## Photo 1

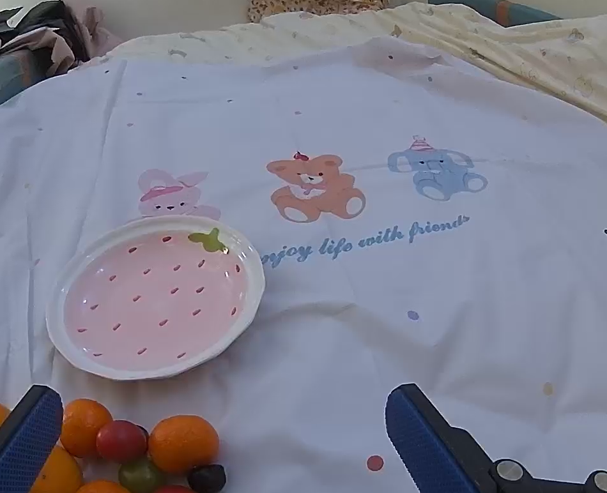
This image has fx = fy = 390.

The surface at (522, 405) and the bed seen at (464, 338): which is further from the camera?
the bed seen at (464, 338)

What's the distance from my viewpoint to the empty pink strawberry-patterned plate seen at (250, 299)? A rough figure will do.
about 320 millimeters

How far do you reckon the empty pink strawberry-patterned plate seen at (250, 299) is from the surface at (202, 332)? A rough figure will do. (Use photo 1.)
about 48 millimeters

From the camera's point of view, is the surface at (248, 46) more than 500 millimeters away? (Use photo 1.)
yes

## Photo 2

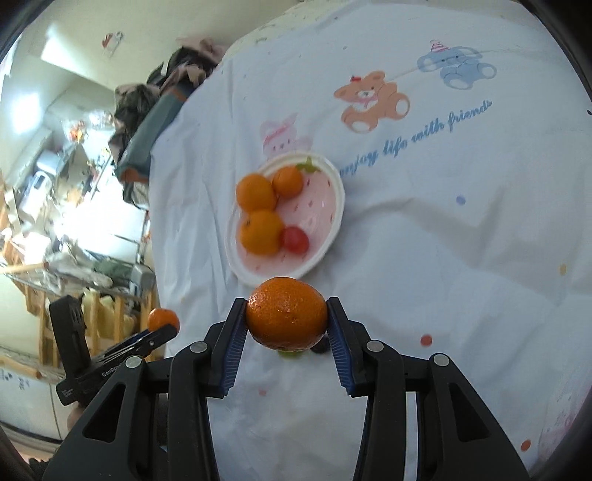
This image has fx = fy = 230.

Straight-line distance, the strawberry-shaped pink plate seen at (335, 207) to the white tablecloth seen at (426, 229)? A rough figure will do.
about 110 millimeters

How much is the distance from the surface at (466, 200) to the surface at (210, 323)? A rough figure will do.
about 371 millimeters

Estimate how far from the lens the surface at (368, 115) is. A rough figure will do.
about 263 millimeters

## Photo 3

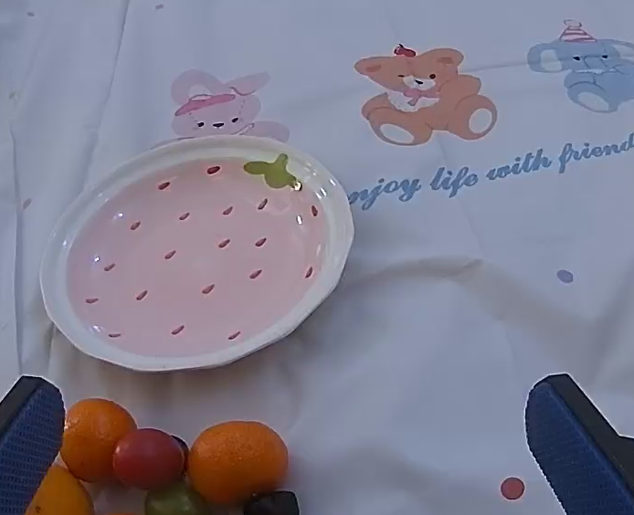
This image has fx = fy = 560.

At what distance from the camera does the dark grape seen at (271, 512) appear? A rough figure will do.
about 229 millimeters

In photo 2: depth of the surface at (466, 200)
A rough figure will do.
about 165 millimeters

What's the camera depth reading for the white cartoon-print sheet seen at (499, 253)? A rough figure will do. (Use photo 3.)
about 319 millimeters

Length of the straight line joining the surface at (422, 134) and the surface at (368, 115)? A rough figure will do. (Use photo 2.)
about 87 millimeters

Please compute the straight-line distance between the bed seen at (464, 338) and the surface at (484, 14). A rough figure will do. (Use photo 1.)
about 1228 millimeters

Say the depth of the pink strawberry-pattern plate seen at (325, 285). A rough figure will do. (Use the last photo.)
about 307 millimeters

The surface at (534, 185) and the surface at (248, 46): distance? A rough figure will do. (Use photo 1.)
about 808 millimeters

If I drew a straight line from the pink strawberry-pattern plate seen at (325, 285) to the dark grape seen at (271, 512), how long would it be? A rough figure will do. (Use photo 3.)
about 127 millimeters

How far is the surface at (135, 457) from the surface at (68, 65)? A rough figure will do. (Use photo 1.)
about 1019 millimeters

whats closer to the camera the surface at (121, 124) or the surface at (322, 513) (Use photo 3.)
the surface at (322, 513)

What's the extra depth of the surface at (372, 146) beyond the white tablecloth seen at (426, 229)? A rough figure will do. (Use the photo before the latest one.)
about 61 millimeters

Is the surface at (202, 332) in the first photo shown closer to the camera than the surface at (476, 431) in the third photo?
no

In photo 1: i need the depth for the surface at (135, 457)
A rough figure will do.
about 205 millimeters

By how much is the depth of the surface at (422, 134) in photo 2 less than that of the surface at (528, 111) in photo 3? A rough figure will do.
193 millimeters

